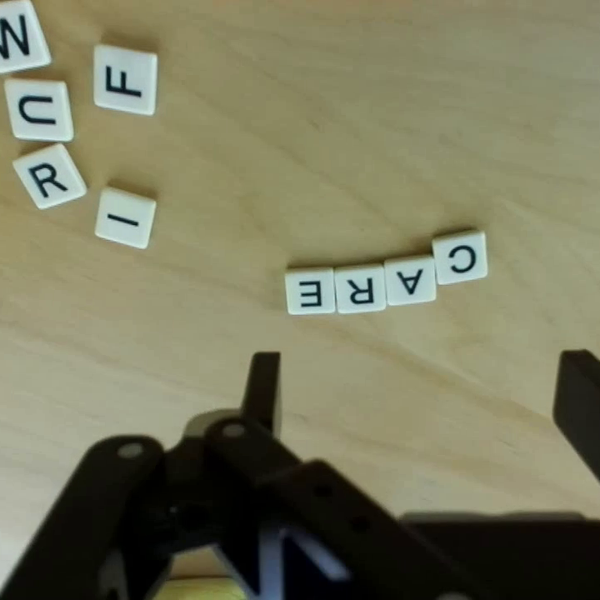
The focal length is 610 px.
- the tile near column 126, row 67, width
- ~0.020 metres
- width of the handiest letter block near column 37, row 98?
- ~0.020 metres
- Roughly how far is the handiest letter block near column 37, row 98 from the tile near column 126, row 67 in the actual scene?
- ~0.031 metres
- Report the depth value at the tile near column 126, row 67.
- ~0.191 metres
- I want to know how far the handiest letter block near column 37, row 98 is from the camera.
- ~0.195 metres
